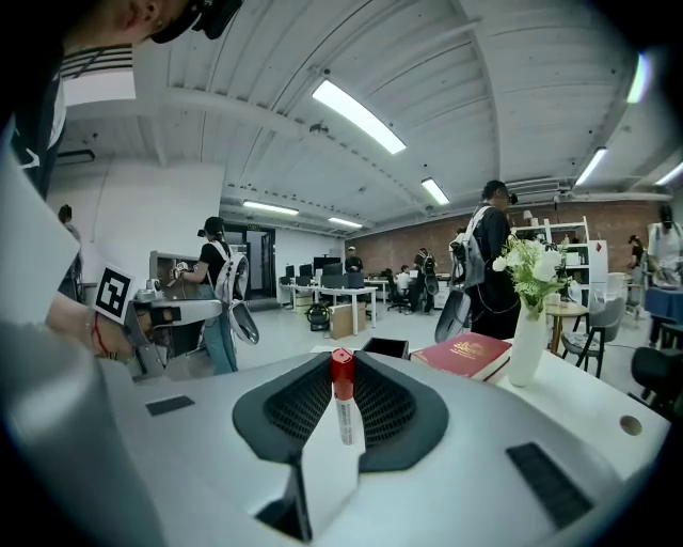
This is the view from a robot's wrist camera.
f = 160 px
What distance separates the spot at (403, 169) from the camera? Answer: about 2.56 metres
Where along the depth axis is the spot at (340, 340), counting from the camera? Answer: about 2.39 metres
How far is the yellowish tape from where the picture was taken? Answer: no yellowish tape visible
